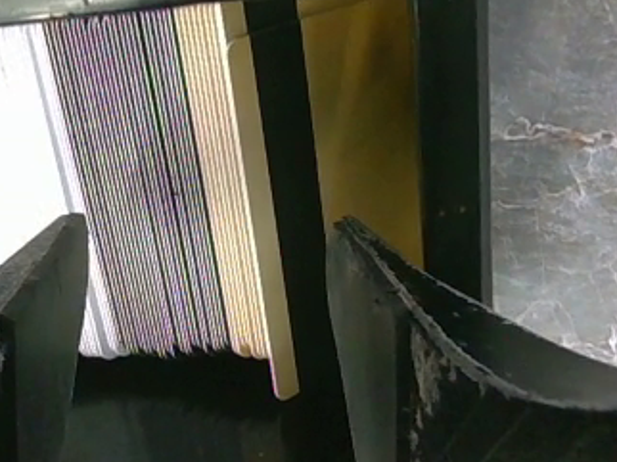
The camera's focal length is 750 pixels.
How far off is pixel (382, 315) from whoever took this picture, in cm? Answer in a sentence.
The estimated depth of pixel (382, 315) from the camera is 10.7cm.
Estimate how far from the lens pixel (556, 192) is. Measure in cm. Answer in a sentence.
In camera coordinates, pixel (556, 192) has a depth of 19.4cm.
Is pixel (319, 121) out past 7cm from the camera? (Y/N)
Y
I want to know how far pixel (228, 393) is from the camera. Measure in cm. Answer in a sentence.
In this image, the depth of pixel (228, 393) is roughly 18.5cm.
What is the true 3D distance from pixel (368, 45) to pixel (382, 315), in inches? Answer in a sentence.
From pixel (368, 45) to pixel (382, 315) it is 2.2in.
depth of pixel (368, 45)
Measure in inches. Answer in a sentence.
The camera is separated from pixel (368, 45) by 5.5in.
